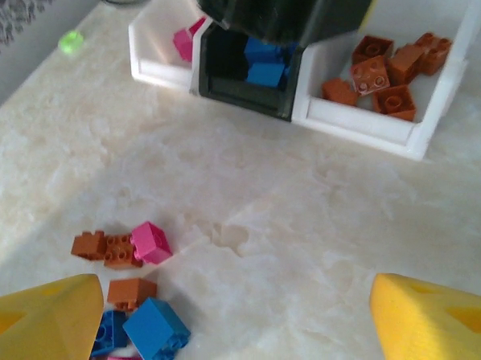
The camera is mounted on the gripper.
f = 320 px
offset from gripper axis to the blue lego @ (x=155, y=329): 2.5 inches left / 6.0 inches down
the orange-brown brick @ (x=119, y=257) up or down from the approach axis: down
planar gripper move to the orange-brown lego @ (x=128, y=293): 3.7 inches left / 5.7 inches down
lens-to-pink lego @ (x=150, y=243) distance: 11.6 inches
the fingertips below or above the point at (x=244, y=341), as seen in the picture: above
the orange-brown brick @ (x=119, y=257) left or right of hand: left
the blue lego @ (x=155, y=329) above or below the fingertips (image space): below
